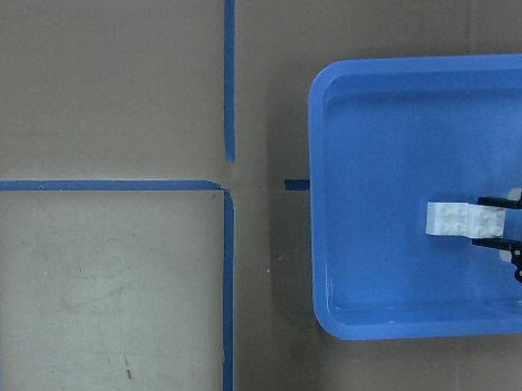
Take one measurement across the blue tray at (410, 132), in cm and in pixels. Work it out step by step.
True size ≈ 26.5 cm
Opposite edges: (429, 57), (435, 335)
Apparent size = sqrt((435 - 429)^2 + (335 - 57)^2) = 278 px
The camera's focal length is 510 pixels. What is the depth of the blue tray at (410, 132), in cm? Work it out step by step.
Depth = focal length * true size / apparent size = 510 * 26.5 / 278 = 48.6 cm
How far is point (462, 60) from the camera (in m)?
0.481
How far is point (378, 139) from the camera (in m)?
0.514
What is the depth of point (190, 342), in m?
0.532
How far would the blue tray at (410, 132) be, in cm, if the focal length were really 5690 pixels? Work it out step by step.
Depth = focal length * true size / apparent size = 5690 * 26.5 / 278 = 542.4 cm
